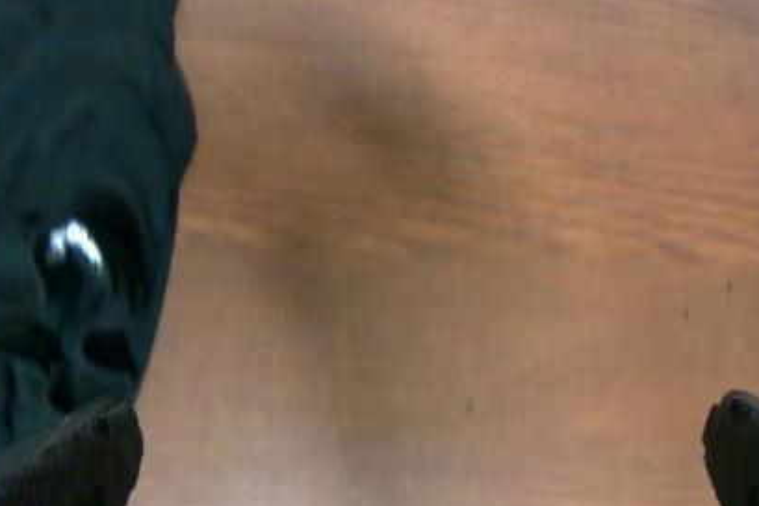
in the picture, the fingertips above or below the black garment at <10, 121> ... below
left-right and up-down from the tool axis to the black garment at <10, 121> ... left 23 centimeters / down 3 centimeters
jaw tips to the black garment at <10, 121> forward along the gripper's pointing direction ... 25 centimeters
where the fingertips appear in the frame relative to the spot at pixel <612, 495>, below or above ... above
